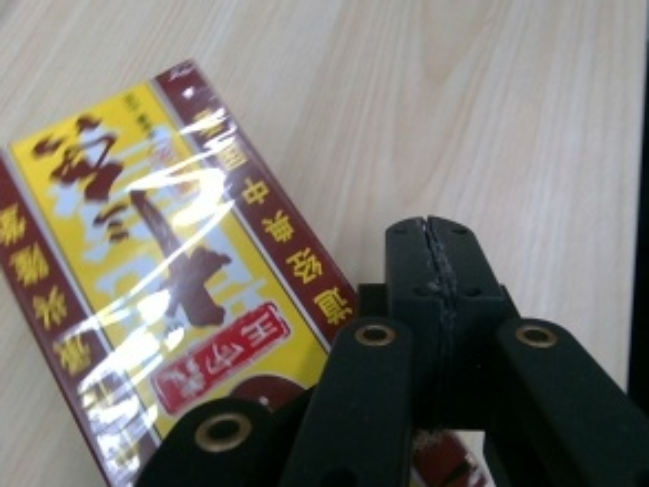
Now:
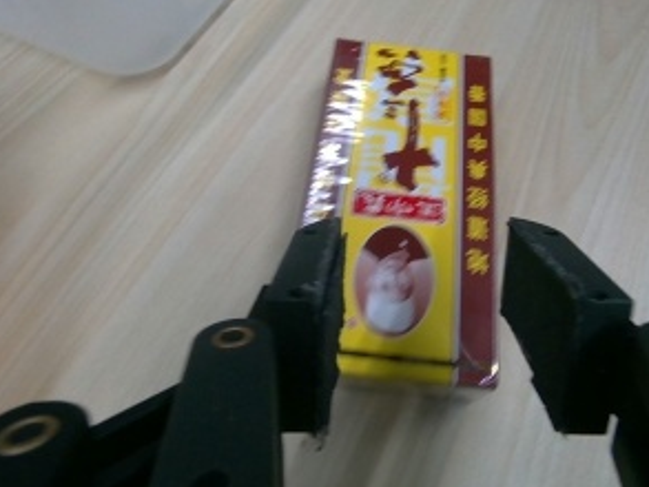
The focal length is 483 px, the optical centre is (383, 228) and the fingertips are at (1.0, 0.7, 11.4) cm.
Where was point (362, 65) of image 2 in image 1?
[23, 187]
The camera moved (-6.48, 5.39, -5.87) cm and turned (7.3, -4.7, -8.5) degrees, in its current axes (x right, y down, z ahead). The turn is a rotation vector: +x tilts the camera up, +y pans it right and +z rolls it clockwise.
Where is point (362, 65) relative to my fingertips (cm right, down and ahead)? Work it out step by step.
In image 1: (23, 187)
Lens distortion: small
With the camera's turn undone = (23, 187) rotated by (-7.3, 4.7, 8.5) degrees = (89, 202)
Disparity in x = 89 - 362 = -273 px
Pixels from centre = 89 - 383 = -294 px
Depth = (focal length * move right - pixels from centre * move ahead) / disparity = (483 * (-6.48) - (-294) * (-5.87)) / (-273) = (-3129.84 - 1725.78) / (-273) = -4855.62 / (-273) = 17.8 cm
Right of the camera = (x - centre x) * depth / focal length = (362 - 383) * 17.8 / 483 = -0.8 cm
Down from the camera = (y - centre y) * depth / focal length = (65 - 228) * 17.8 / 483 = -6.0 cm
From the fingertips = (right, down, depth) - fingertips = (-0.8, -6.0, 17.8) - (1.0, 0.7, 11.4) = (-1.8, -6.7, 6.4) cm
Would the fingertips close on that exact spot? no
